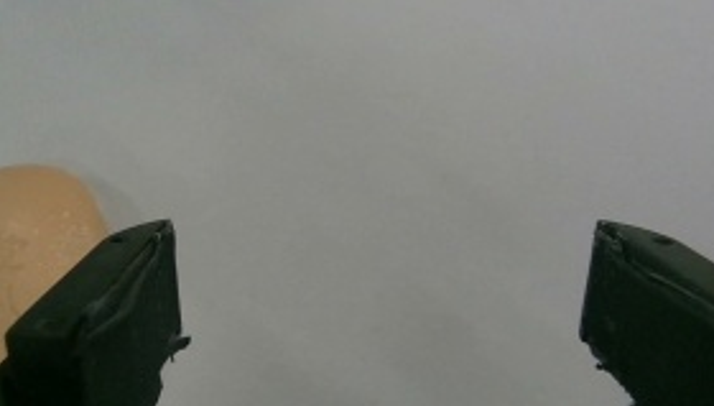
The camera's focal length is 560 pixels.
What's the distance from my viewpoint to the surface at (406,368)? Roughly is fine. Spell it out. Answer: one hundred eighty-three millimetres
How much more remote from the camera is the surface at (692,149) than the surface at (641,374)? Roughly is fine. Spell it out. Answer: one hundred sixty-one millimetres
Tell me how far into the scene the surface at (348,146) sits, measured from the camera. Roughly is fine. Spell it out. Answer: two hundred twenty-one millimetres
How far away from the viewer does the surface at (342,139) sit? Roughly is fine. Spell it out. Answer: two hundred twenty-three millimetres
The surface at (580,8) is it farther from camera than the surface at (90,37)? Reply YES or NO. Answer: YES
